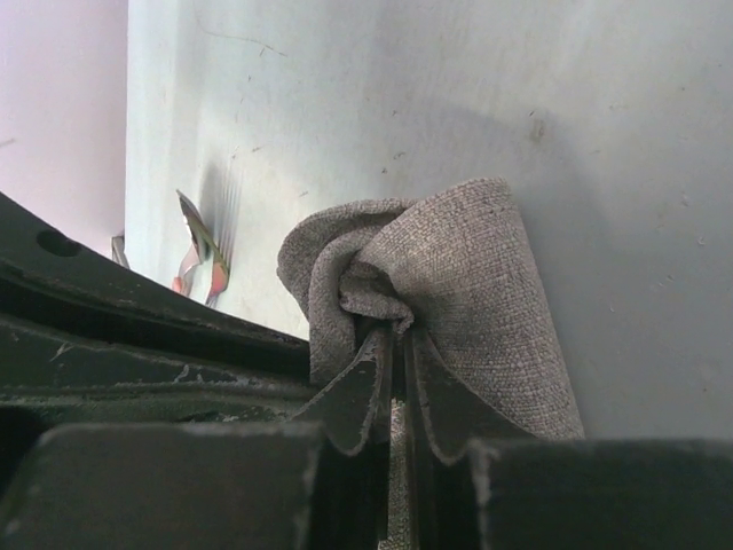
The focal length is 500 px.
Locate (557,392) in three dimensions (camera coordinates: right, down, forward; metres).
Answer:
(0.043, 0.027, 0.109)

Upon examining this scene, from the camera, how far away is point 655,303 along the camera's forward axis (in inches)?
3.78

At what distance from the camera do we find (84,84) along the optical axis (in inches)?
23.63

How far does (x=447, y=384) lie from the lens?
95mm

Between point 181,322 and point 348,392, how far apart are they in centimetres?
5.6

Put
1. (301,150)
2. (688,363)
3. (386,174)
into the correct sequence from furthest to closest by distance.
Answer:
1. (301,150)
2. (386,174)
3. (688,363)

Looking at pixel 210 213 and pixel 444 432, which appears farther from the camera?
pixel 210 213

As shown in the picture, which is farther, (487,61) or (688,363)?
(487,61)

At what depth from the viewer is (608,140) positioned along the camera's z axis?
10.2 centimetres

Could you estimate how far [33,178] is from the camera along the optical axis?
629 mm

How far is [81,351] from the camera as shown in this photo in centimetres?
10.5

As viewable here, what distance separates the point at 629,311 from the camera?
0.331 ft

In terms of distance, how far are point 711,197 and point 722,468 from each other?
2.92 inches

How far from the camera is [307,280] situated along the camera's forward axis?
13.9cm

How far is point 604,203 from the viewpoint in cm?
10.4

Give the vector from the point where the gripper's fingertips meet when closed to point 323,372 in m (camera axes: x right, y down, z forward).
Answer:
(-0.021, 0.009, -0.018)

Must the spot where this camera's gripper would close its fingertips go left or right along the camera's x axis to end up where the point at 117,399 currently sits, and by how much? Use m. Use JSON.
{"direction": "left", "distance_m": 0.060}

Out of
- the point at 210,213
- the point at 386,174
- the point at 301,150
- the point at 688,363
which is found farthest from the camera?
the point at 210,213

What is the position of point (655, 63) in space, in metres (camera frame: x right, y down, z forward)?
(0.057, -0.042, 0.093)

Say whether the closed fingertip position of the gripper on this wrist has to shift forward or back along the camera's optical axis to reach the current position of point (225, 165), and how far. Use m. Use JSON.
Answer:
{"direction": "forward", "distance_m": 0.158}

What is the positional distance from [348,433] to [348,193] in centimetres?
13.1

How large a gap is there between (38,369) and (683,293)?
0.126 meters

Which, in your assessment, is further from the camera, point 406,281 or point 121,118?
point 121,118

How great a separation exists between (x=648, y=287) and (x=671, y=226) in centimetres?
1.3

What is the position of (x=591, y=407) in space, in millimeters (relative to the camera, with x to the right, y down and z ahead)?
(52, 31, 110)

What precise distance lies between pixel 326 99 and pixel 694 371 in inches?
6.38

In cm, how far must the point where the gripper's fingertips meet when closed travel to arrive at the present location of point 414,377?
5.0
